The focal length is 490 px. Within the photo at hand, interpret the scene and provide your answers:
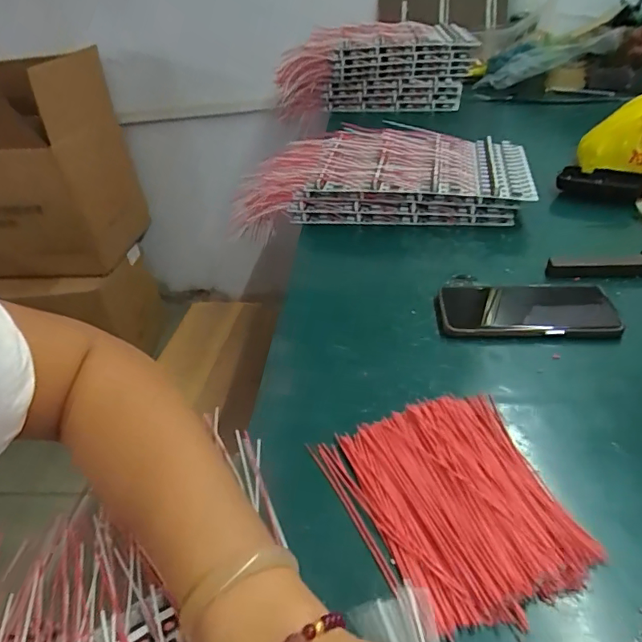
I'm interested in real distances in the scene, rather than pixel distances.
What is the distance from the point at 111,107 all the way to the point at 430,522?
136.7 cm

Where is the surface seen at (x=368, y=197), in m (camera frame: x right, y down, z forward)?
(0.063, -0.162, 0.646)

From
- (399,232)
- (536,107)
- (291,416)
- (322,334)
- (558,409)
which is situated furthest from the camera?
(536,107)

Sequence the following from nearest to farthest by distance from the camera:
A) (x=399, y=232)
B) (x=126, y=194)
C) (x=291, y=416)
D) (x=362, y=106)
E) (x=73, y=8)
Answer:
(x=291, y=416), (x=399, y=232), (x=362, y=106), (x=73, y=8), (x=126, y=194)

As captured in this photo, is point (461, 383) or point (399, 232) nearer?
point (461, 383)

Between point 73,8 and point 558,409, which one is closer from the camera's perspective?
point 558,409

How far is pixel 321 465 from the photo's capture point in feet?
1.209

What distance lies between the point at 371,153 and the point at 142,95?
81.4cm

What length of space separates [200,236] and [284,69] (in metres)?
0.677

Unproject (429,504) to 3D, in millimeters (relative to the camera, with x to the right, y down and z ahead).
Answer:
(71, 120, 322)

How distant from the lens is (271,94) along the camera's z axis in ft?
3.667

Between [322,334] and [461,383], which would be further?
[322,334]

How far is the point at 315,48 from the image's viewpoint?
3.214ft

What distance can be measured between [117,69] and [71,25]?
0.430 ft

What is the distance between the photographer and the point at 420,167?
0.664 m

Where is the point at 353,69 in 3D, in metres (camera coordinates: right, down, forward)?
(0.065, -0.507, 0.993)

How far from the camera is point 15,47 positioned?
1.259 meters

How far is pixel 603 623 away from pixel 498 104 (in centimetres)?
89.0

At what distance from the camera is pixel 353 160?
704 mm

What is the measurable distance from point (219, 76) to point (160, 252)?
2.467 ft

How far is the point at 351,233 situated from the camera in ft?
2.213

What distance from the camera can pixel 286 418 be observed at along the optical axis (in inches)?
18.11

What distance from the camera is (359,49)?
0.983 meters
